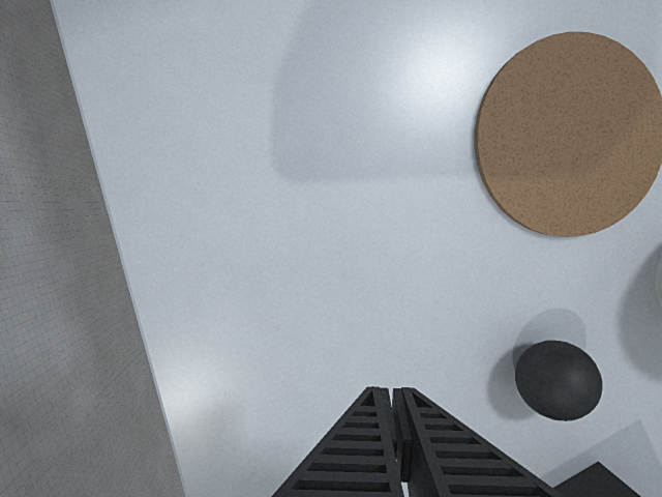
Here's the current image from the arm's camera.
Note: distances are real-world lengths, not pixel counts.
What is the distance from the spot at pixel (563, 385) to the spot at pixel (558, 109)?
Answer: 12.3 cm
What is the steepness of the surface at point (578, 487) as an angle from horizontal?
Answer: 90°
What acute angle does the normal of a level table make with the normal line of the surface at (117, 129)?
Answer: 0°
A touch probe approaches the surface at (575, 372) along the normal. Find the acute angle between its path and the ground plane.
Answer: 56°
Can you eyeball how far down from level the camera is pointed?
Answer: 82°
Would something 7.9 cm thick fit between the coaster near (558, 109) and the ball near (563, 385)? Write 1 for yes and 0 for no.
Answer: 0
